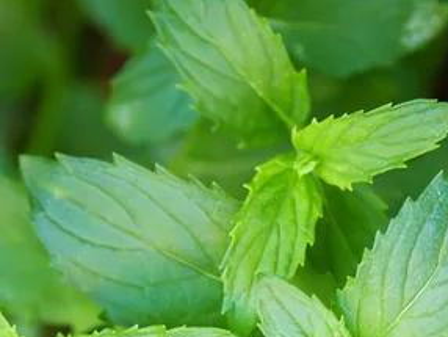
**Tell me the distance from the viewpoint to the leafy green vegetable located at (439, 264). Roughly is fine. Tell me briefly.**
Somewhere near 25 cm.

